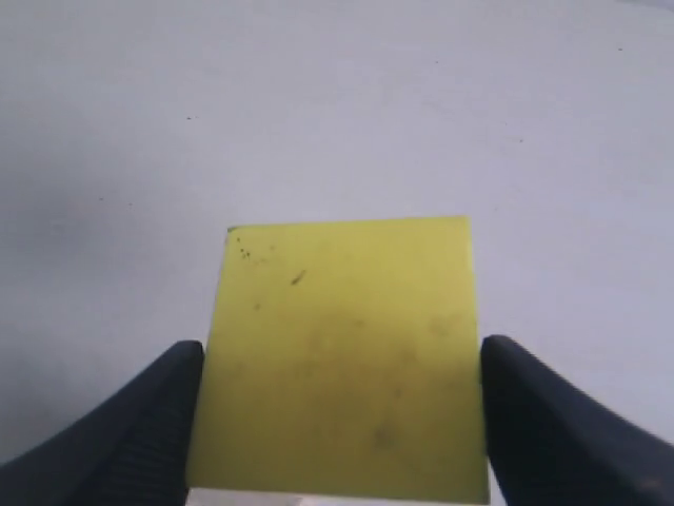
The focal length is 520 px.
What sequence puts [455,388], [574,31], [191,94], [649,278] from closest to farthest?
1. [455,388]
2. [649,278]
3. [574,31]
4. [191,94]

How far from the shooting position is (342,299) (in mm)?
115

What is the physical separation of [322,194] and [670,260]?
6.97 inches

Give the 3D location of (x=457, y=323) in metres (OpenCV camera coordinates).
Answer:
(0.025, 0.018, 0.107)

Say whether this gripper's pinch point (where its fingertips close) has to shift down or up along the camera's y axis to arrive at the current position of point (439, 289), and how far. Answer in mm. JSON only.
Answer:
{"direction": "up", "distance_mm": 22}

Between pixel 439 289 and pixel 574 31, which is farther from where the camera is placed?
pixel 574 31

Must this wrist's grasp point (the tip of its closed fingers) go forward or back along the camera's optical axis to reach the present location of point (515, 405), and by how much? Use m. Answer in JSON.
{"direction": "back", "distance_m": 0.021}

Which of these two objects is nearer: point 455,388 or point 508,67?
point 455,388

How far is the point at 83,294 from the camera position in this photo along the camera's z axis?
11.75 inches

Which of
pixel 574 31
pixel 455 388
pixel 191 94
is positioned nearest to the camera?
pixel 455 388

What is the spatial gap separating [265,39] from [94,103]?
115 millimetres

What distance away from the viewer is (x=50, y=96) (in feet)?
1.097

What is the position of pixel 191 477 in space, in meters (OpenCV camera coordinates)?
(-0.028, 0.048, 0.103)

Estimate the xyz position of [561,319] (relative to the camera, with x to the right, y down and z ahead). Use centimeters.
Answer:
(11.1, 4.2, 25.5)

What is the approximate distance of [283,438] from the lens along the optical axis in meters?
0.103

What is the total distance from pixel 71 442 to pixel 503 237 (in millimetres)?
232

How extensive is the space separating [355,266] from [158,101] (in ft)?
0.815

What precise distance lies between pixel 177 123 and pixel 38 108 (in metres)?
0.096

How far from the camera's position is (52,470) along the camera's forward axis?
6.9 centimetres

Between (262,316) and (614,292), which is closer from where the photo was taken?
(262,316)

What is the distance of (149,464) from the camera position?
89 mm

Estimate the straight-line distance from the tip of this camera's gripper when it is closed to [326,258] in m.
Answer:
0.028

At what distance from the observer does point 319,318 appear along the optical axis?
0.374ft

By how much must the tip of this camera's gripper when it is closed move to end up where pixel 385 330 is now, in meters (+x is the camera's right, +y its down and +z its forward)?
(0.009, -0.013, -0.011)

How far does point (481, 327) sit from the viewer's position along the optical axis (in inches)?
10.24

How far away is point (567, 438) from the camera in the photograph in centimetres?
7.9

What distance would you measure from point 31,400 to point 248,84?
21.7 cm
